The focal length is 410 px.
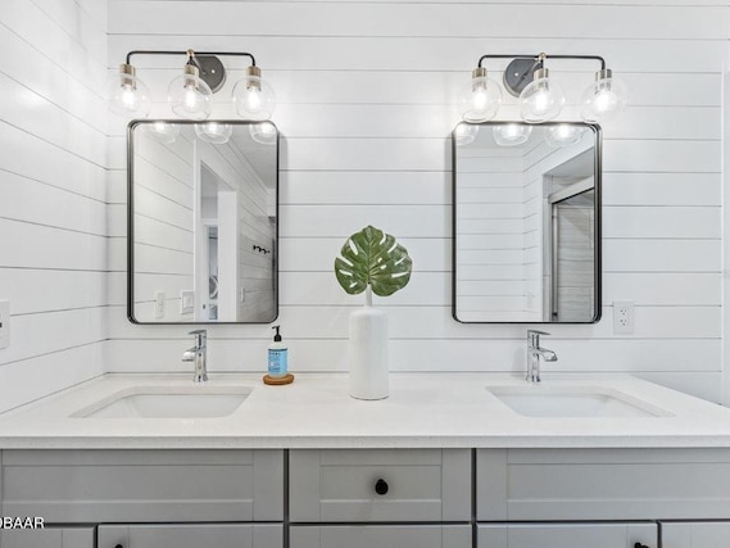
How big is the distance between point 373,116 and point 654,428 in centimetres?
126

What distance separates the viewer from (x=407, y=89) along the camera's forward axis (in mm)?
1530

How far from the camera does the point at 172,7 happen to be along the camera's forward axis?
1.48 m

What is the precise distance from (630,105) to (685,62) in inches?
10.1

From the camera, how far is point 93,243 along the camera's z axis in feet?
4.57

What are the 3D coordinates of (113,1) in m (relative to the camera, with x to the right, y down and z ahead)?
(-0.91, -0.99, 1.47)

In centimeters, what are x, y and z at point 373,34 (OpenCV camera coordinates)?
(3, -88, 152)

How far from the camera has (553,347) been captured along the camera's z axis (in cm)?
155

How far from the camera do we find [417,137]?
5.02 ft

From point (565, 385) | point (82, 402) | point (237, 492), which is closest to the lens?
point (237, 492)

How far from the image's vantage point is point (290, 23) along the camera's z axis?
1.51 metres

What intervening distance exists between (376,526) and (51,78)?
154 centimetres

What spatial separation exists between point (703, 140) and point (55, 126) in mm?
2195

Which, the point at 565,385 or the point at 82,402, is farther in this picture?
the point at 565,385

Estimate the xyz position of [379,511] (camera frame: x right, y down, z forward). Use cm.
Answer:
(3, 56, 98)

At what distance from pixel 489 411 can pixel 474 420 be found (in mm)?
95

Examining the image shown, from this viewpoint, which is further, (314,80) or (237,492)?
(314,80)

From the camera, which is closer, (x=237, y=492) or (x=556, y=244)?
(x=237, y=492)

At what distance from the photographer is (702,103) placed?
1.57m

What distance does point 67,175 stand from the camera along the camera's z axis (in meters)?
1.27

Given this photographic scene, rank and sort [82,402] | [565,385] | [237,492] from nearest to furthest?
[237,492]
[82,402]
[565,385]

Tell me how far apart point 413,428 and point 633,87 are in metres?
1.47

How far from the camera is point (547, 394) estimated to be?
1.43 metres
